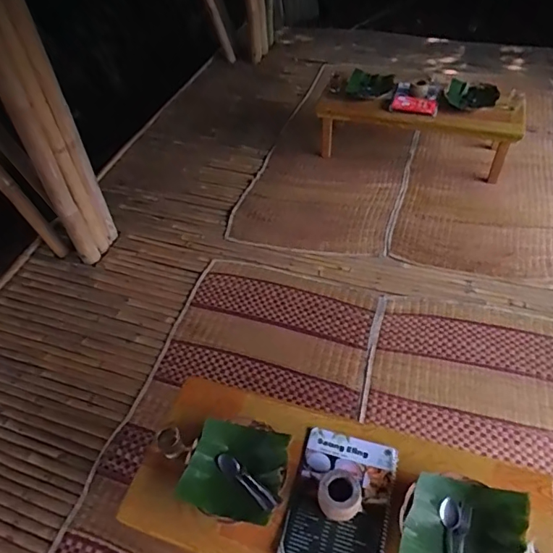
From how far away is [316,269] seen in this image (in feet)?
6.58

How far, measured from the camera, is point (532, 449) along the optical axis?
1428 mm

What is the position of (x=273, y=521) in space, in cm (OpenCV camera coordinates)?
(-0.5, 53.1, 101.0)

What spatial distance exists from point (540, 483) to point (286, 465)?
0.58 m

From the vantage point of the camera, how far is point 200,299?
6.368ft

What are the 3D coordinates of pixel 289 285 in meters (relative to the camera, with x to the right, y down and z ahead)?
(0.053, 0.038, 1.956)

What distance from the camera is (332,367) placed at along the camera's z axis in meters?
1.64

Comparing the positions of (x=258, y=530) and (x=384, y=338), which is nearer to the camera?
(x=258, y=530)

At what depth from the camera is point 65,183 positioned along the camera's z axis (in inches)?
85.70

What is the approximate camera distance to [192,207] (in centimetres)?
280.5

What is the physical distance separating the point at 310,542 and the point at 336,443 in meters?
0.23

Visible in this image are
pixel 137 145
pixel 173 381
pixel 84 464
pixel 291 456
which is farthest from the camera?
pixel 137 145

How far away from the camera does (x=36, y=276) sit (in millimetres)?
2045

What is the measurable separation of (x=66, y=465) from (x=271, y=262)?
108.4 cm

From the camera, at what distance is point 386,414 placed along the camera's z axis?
1530 mm

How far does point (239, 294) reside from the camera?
6.321 ft

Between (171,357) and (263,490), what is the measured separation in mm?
768

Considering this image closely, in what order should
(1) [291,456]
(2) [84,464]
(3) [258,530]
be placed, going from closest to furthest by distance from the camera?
(3) [258,530]
(1) [291,456]
(2) [84,464]

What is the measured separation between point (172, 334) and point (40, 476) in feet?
2.04

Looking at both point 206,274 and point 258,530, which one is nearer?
point 258,530

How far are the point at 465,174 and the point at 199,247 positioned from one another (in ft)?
4.46

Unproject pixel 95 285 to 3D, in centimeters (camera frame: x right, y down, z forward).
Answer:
(-78.3, 3.9, 202.2)
